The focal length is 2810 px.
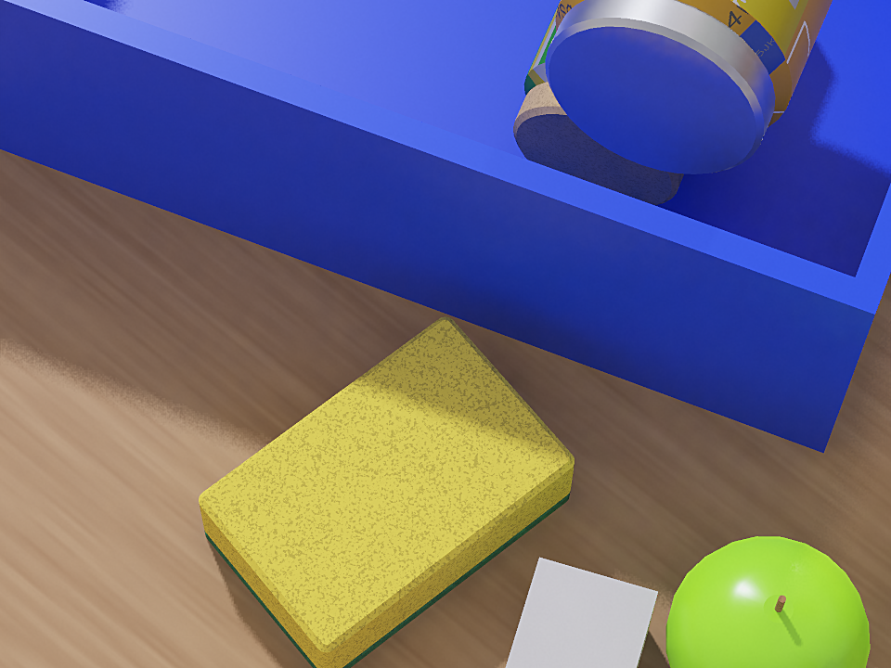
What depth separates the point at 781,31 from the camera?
2.941 ft

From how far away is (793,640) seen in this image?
0.90 meters

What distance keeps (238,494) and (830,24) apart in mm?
297

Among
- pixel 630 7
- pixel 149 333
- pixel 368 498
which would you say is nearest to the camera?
pixel 630 7

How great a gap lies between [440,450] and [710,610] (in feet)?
0.36

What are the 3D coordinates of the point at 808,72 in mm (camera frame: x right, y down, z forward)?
(136, -98, 1052)

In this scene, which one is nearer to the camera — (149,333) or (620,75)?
(620,75)

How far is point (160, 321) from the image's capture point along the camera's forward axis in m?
1.01

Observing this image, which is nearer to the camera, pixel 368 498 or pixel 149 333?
pixel 368 498

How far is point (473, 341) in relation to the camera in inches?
39.73

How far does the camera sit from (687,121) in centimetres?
91.1

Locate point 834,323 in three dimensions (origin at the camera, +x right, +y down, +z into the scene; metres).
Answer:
(0.125, -0.003, 0.900)

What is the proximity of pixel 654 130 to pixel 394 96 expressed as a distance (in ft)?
0.50

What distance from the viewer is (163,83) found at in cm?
93.5

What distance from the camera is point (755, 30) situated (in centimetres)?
89.0

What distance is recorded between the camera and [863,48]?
1056 mm

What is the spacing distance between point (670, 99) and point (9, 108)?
0.812 ft
